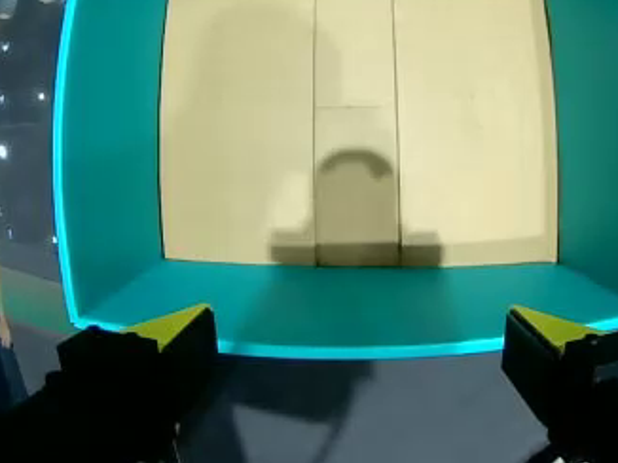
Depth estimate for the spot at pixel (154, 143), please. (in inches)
13.2 inches.
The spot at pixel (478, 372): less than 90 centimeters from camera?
Yes.
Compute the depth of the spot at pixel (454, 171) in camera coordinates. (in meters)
0.309 meters.
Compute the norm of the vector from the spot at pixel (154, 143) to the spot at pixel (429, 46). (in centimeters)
25.3 centimeters.
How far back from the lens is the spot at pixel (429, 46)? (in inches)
11.6 inches.
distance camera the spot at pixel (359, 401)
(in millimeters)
361 millimeters.
